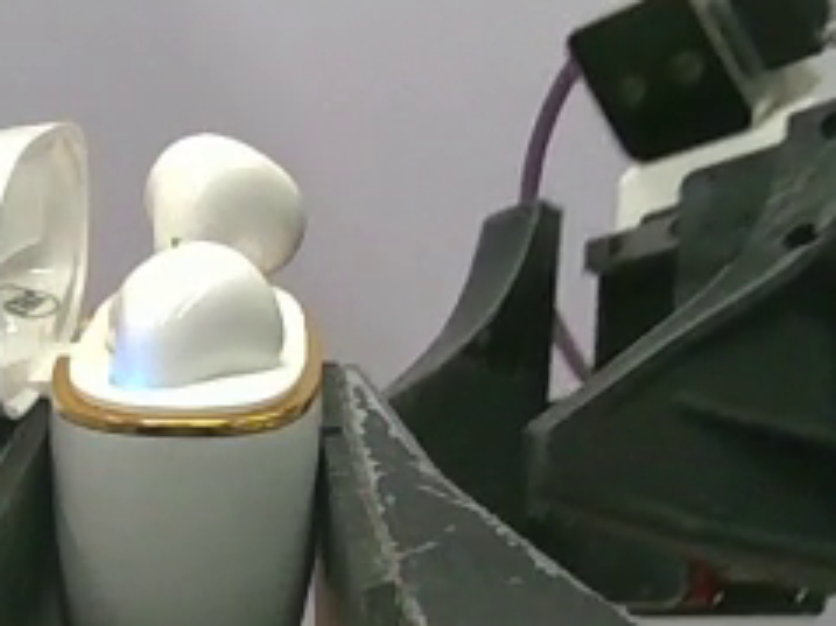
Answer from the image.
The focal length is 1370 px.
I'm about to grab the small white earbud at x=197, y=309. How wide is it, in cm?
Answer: 1.4 centimeters
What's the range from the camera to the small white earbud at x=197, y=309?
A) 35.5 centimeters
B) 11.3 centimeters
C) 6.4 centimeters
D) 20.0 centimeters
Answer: B
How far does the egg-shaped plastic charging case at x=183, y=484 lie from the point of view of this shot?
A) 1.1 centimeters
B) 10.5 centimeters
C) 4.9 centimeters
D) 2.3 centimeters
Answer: B
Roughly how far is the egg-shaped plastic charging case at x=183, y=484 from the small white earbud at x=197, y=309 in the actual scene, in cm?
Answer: 1.5 centimeters
